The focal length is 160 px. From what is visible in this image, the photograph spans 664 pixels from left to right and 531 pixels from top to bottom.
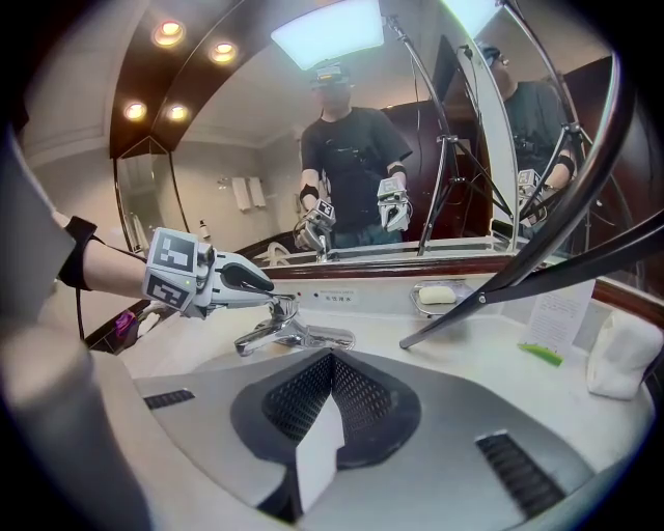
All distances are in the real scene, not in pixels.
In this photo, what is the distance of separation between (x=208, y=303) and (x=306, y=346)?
0.669 ft

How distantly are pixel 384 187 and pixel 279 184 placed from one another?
1747 millimetres

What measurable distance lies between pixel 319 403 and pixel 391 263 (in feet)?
0.83

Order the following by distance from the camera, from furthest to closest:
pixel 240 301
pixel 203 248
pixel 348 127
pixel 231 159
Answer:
pixel 231 159 → pixel 348 127 → pixel 240 301 → pixel 203 248

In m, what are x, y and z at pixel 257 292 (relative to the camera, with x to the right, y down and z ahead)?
(-0.125, 0.040, 0.243)

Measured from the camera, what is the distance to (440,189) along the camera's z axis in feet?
1.18

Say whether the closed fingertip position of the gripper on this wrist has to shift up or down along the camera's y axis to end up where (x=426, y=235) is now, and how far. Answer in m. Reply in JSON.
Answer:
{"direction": "up", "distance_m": 0.140}

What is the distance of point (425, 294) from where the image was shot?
234 mm

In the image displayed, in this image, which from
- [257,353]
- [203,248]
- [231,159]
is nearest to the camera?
[203,248]

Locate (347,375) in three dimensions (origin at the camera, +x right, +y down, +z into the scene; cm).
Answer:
(0.8, 6.6, 8.5)

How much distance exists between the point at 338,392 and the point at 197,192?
179.4 cm

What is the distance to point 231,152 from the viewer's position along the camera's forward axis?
1342mm

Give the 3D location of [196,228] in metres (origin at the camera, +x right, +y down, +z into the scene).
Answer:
(-1.224, -0.360, 1.117)

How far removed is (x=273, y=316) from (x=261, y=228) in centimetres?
177.9

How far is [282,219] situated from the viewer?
1997 millimetres

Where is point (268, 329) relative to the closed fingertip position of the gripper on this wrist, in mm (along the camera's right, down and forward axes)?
(-114, 59, 161)

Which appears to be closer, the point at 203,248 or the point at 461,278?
the point at 203,248

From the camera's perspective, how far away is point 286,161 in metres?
1.65

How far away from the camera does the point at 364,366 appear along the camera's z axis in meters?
0.08

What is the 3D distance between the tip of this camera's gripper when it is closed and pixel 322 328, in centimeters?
25.1

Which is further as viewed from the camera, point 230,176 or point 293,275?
point 230,176

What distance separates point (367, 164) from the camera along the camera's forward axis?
70.0 cm

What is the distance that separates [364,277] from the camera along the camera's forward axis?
12.25 inches

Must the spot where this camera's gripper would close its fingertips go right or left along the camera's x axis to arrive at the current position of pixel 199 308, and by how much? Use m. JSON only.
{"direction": "left", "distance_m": 0.186}

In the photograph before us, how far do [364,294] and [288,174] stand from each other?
1.94 meters

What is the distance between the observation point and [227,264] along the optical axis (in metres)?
0.24

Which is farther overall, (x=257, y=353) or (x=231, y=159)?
(x=231, y=159)
